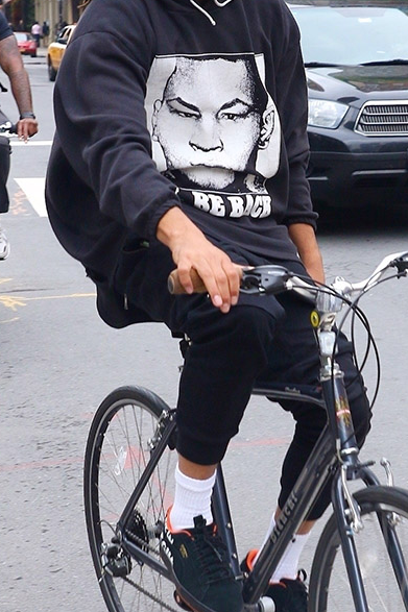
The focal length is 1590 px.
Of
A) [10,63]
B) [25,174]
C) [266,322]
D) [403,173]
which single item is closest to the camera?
[266,322]

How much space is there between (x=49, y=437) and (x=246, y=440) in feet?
2.56

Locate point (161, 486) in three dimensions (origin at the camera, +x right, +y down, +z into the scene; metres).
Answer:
(-0.10, 0.43, 3.78)

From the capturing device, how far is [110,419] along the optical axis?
13.4ft

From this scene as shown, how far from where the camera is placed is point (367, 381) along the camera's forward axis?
6661 millimetres

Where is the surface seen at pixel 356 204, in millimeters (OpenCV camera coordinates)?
(1072, -711, 11170)

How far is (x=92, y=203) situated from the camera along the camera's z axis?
343 cm

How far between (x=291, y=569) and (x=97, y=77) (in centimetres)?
114

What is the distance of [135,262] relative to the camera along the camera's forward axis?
3.31 metres

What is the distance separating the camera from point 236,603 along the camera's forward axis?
11.0ft

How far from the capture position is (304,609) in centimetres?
340

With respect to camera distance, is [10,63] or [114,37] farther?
[10,63]

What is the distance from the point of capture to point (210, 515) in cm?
343

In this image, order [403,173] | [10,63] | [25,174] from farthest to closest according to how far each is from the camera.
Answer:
1. [25,174]
2. [403,173]
3. [10,63]

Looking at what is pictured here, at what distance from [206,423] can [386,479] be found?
442mm

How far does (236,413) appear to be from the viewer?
3263 mm

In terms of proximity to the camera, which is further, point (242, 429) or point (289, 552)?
point (242, 429)

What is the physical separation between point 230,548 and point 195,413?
1.16ft

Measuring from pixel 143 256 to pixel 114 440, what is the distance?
0.91 m

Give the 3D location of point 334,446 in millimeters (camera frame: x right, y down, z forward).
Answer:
(249, 269, 3019)

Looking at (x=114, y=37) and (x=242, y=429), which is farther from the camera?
(x=242, y=429)

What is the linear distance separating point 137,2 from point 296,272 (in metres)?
0.65

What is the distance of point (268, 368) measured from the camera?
322 centimetres
